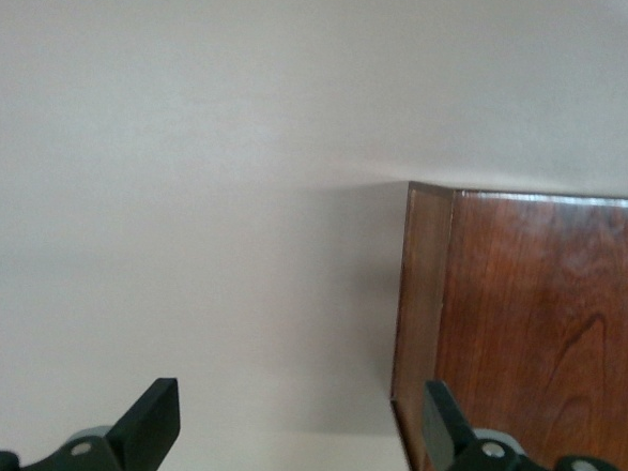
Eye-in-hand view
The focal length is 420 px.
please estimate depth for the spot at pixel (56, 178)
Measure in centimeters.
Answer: 60.6cm
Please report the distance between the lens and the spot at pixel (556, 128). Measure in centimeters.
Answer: 57.7cm
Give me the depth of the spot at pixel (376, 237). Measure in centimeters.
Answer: 60.8cm
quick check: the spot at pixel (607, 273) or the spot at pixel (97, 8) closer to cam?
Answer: The spot at pixel (607, 273)
